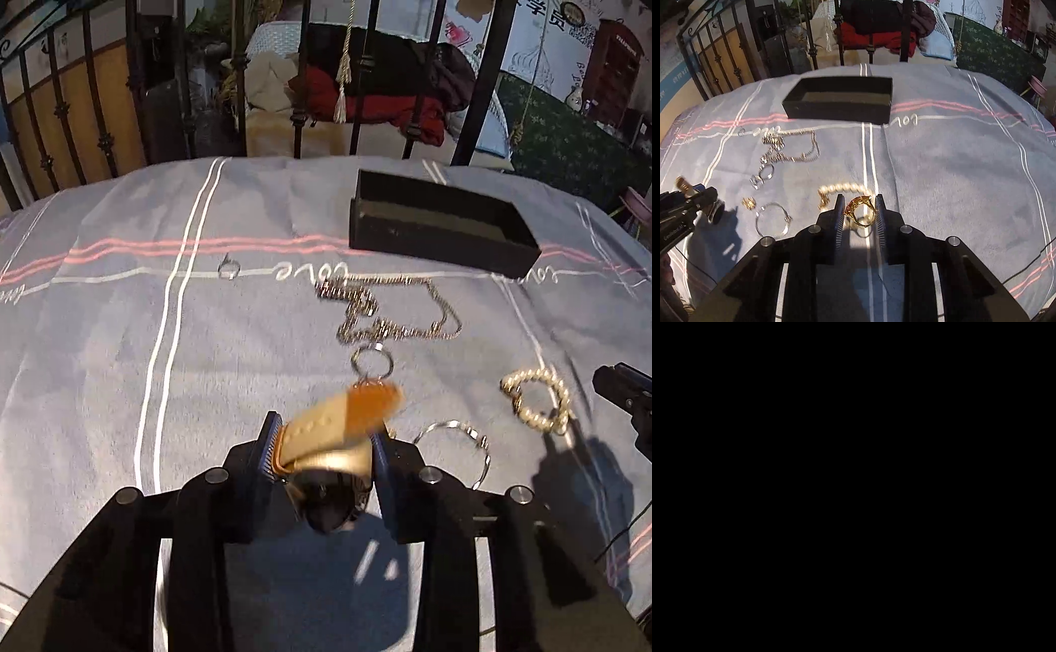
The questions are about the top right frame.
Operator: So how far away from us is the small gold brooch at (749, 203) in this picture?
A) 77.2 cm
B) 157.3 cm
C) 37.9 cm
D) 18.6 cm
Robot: D)
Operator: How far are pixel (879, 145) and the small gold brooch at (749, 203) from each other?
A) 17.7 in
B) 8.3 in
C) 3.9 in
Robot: B)
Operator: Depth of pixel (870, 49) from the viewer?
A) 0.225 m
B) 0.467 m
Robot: B)
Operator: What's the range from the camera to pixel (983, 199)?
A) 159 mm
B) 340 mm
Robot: A)
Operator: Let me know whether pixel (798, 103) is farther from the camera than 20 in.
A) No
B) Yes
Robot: A)
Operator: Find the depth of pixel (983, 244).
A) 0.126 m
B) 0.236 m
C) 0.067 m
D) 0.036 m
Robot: A)
